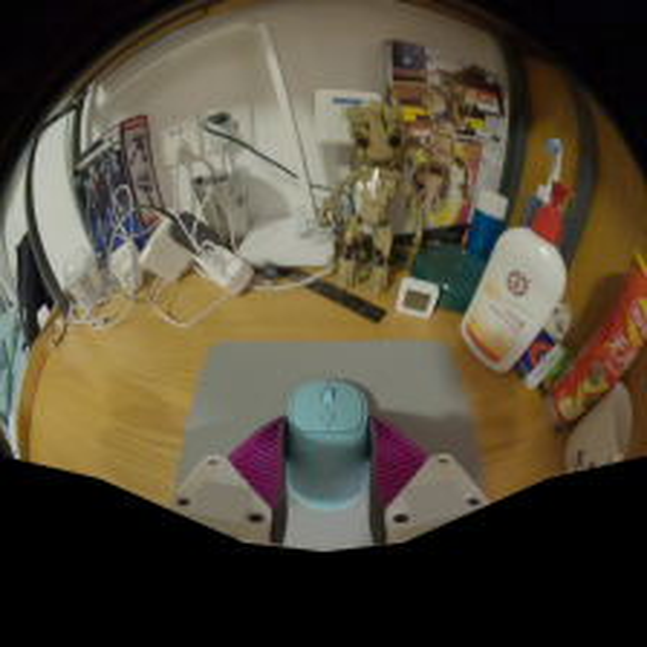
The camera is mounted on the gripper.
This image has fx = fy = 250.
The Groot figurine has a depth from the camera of 217mm.
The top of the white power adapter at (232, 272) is 44mm above the table.
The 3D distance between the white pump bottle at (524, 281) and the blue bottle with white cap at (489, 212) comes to 181mm.
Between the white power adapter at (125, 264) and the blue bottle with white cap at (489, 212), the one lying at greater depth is the white power adapter.
